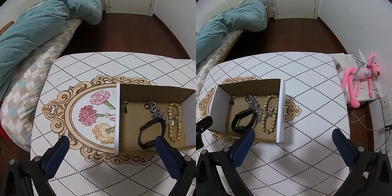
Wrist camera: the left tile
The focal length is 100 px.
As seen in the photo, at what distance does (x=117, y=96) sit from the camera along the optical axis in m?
0.17

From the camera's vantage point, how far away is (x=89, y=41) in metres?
1.09

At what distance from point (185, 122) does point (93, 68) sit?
29.2 cm

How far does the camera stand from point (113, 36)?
108.8 centimetres

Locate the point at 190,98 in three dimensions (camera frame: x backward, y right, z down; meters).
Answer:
(-0.171, 0.210, -0.005)

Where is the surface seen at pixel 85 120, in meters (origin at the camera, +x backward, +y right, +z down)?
(-0.234, -0.028, 0.050)

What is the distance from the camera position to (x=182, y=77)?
0.811ft

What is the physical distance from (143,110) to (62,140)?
0.19 meters

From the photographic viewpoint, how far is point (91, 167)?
0.608ft

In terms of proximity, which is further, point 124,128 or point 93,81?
point 93,81

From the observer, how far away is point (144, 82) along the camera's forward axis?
0.834 ft

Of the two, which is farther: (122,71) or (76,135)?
(122,71)

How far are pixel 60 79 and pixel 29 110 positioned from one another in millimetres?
140

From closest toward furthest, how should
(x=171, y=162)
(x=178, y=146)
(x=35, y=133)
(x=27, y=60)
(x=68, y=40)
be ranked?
(x=171, y=162) → (x=178, y=146) → (x=35, y=133) → (x=27, y=60) → (x=68, y=40)

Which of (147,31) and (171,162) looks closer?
(171,162)

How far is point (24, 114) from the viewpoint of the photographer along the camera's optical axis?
264 mm

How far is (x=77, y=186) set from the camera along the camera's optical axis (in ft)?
0.55

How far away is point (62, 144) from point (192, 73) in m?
0.42

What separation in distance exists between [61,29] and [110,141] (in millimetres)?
523

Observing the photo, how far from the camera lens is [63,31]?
1.511 feet

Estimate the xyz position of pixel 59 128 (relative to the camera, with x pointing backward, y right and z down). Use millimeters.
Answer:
(-234, -96, 71)

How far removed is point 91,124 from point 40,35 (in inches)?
15.03

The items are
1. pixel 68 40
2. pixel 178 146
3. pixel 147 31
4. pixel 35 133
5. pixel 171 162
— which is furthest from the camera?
pixel 147 31
